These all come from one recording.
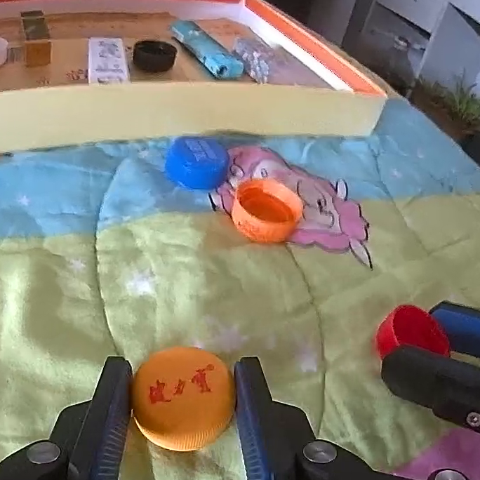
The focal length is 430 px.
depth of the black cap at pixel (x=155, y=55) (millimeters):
267
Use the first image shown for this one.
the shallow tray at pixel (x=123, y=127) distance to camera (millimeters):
209
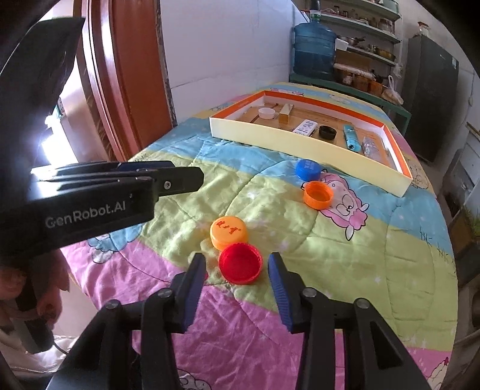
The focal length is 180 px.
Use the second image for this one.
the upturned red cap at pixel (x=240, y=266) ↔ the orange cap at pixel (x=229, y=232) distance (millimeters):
28
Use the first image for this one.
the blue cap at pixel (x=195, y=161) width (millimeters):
30
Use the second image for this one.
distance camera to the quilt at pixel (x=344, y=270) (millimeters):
125
